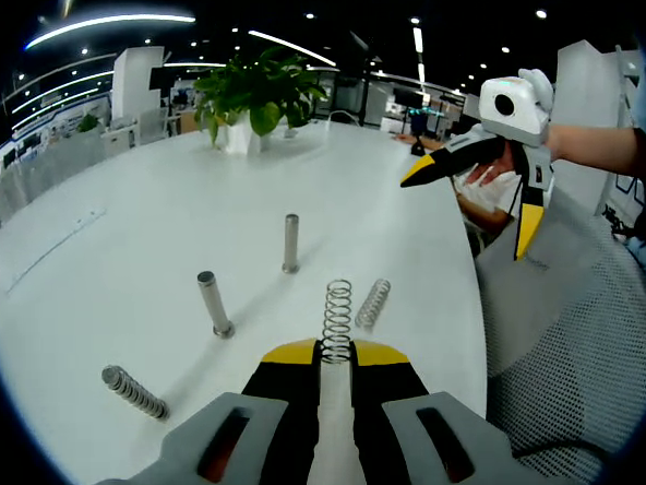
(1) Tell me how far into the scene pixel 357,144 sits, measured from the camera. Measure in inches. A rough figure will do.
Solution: Approximately 34 inches.
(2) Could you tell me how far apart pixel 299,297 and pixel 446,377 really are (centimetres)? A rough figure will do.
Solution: Approximately 14 centimetres.
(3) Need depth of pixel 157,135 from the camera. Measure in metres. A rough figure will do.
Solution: Approximately 2.16 metres.
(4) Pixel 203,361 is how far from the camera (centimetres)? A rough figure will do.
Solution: Approximately 13 centimetres.
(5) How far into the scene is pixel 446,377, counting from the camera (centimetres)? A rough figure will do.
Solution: Approximately 14 centimetres.
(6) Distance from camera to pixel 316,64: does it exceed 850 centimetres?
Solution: No.
